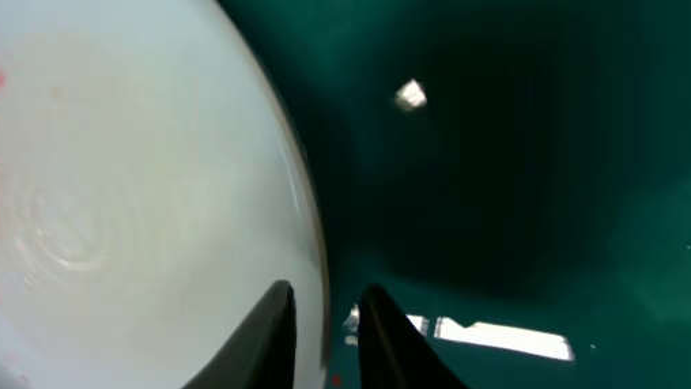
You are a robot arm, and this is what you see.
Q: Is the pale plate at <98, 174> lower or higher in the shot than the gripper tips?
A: higher
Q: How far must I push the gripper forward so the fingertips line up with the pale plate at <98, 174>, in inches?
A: 1.3 inches
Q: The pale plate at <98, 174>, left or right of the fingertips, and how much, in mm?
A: 62 millimeters left
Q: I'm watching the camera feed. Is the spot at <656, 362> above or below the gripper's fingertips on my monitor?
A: below
